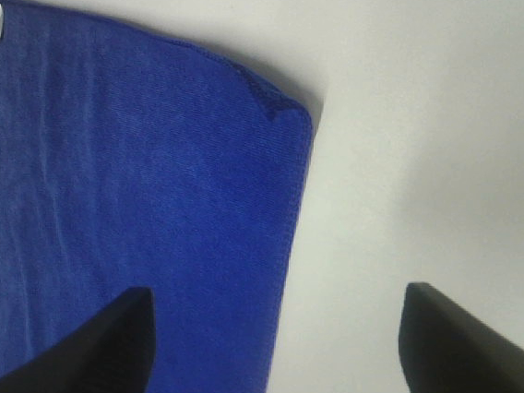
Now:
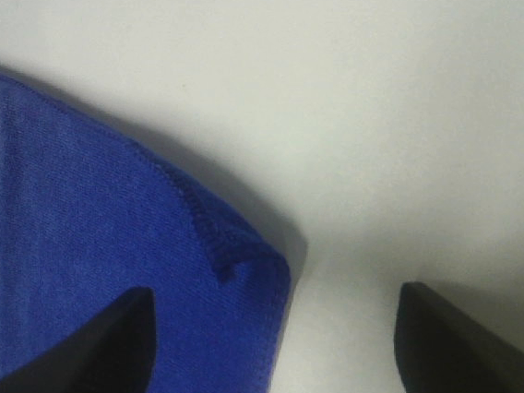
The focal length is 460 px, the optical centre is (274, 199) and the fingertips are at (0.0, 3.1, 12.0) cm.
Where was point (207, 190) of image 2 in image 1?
[254, 72]
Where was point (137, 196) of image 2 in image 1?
[201, 91]
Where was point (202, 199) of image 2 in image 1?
[252, 76]
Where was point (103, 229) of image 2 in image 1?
[176, 120]
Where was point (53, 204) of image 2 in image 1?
[135, 108]
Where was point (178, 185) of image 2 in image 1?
[236, 68]
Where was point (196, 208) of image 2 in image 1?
[250, 81]
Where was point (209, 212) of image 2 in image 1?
[258, 82]
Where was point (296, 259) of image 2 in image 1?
[315, 112]
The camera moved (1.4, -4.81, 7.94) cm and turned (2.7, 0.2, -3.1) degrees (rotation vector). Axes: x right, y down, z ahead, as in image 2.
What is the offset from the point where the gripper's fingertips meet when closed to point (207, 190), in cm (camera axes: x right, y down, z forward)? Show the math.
In image 1: (254, 72)
Lens distortion: small
With the camera's turn undone = (254, 72) rotated by (-2.7, -0.2, 3.1) degrees = (259, 94)
Disparity in y = 94 - 190 = -96 px
Pixels from centre = 94 - 199 = -105 px
Depth = (focal length * move down - pixels from centre * move ahead) / disparity = (460 * (-4.81) - (-105) * 7.94) / (-96) = (-2212.6 - (-833.7)) / (-96) = -1378.9 / (-96) = 14.4 cm
Right of the camera = (x - centre x) * depth / focal length = (207 - 274) * 14.4 / 460 = -2.1 cm
Down from the camera = (y - centre y) * depth / focal length = (190 - 199) * 14.4 / 460 = -0.3 cm
From the fingertips = (right, down, depth) - fingertips = (-2.1, -0.3, 14.4) - (0.0, 3.1, 12.0) = (-2.1, -3.4, 2.4) cm
Between the fingers? no
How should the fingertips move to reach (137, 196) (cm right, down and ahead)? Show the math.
In image 1: (201, 91)
Lens distortion: small
With the camera's turn undone = (201, 91) rotated by (-2.7, -0.2, 3.1) degrees = (205, 110)
Disparity in y = 110 - 196 = -86 px
Pixels from centre = 110 - 199 = -89 px
Depth = (focal length * move down - pixels from centre * move ahead) / disparity = (460 * (-4.81) - (-89) * 7.94) / (-86) = (-2212.6 - (-706.66)) / (-86) = -1505.94 / (-86) = 17.5 cm
Right of the camera = (x - centre x) * depth / focal length = (137 - 274) * 17.5 / 460 = -5.2 cm
Down from the camera = (y - centre y) * depth / focal length = (196 - 199) * 17.5 / 460 = -0.1 cm
From the fingertips = (right, down, depth) - fingertips = (-5.2, -0.1, 17.5) - (0.0, 3.1, 12.0) = (-5.2, -3.2, 5.5) cm
Between the fingers? no
